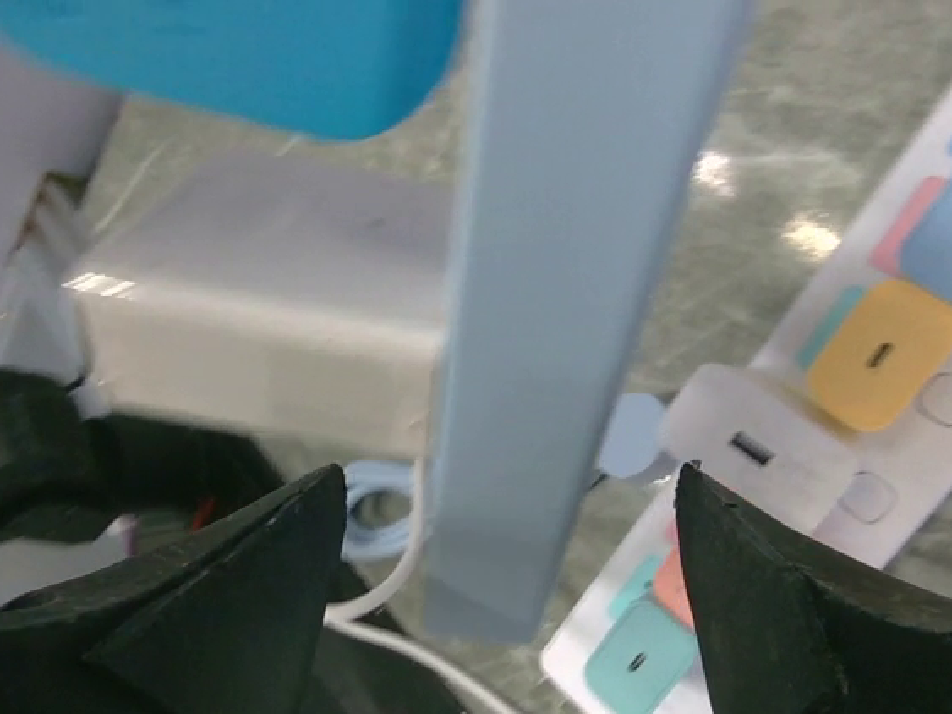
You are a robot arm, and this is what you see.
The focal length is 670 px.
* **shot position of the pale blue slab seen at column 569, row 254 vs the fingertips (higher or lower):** Higher.
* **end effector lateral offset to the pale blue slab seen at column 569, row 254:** Right 10 millimeters.
